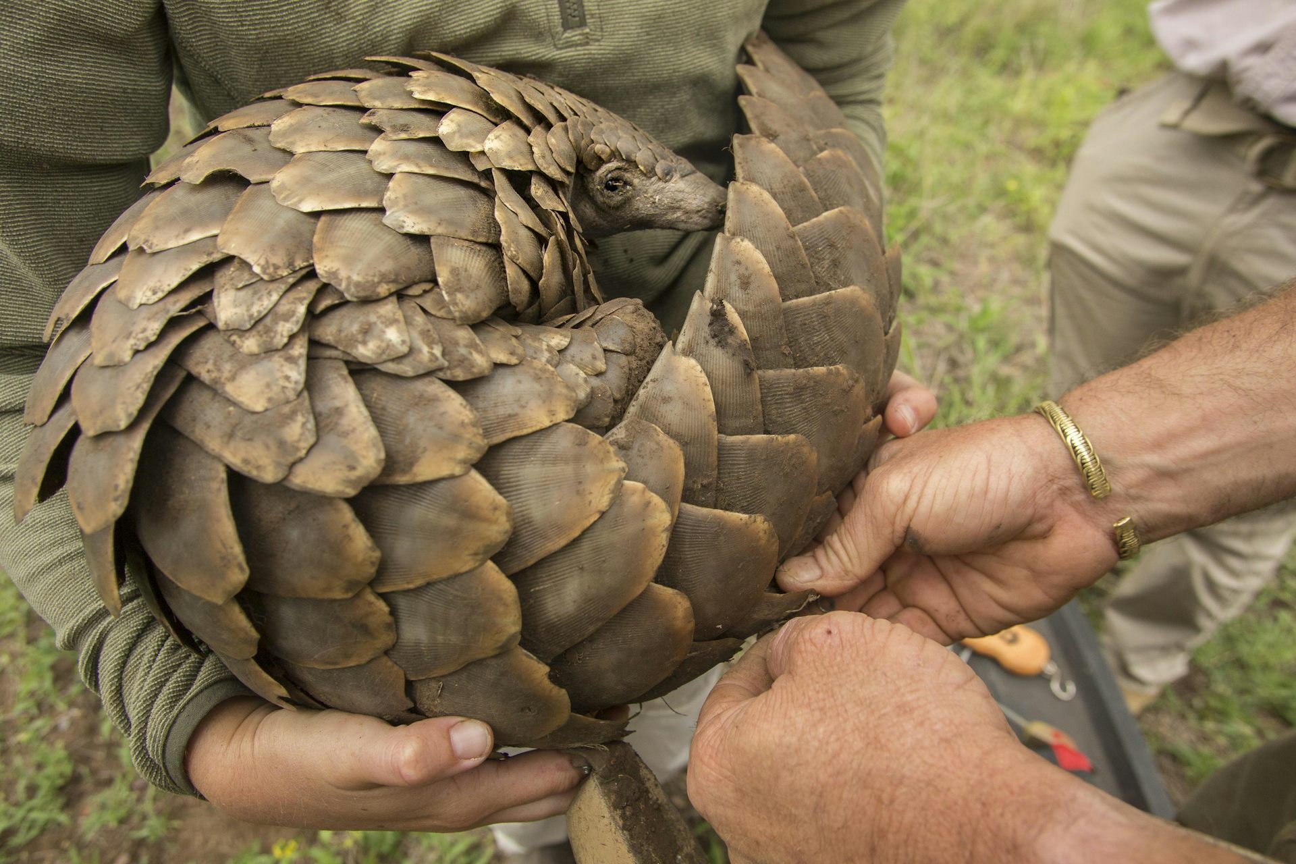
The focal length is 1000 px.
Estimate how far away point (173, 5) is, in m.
0.304
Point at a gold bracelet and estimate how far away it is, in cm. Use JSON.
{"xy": [1090, 472], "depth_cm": 36.2}
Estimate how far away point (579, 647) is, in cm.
27.7
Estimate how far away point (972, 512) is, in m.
0.352
